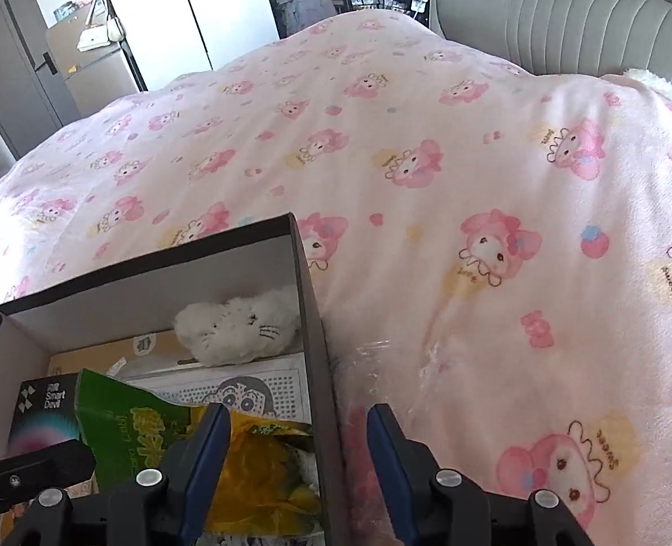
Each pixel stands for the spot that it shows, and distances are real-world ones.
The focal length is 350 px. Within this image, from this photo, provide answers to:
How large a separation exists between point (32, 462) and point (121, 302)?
0.170m

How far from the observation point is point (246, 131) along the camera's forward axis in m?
0.562

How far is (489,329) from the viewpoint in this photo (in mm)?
233

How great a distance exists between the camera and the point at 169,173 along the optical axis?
51.5 cm

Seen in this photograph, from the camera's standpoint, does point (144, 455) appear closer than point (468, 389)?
Yes

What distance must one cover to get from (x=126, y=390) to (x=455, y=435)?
0.189 metres

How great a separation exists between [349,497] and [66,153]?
1.096 meters

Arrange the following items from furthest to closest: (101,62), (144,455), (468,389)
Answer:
(101,62) > (468,389) > (144,455)

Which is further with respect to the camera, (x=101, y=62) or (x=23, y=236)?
(x=101, y=62)

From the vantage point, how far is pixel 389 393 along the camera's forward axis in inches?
8.72

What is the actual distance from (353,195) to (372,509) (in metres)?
0.307

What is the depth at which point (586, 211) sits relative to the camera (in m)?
0.239

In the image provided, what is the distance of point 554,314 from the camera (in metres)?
0.215

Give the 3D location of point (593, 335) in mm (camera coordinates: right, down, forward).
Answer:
(180, 35, 188)

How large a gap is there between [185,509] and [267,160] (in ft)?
1.532

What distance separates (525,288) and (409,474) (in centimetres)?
21.3

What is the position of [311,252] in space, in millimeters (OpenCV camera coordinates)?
(-23, -20, 329)

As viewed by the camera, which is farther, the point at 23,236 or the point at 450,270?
the point at 23,236

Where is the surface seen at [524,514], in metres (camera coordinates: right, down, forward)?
(0.048, 0.055, 0.059)

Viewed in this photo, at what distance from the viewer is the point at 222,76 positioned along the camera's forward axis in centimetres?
86.8

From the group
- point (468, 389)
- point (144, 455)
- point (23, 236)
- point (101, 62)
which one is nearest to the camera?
point (144, 455)

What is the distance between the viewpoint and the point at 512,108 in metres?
0.355

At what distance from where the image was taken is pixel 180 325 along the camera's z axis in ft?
0.772
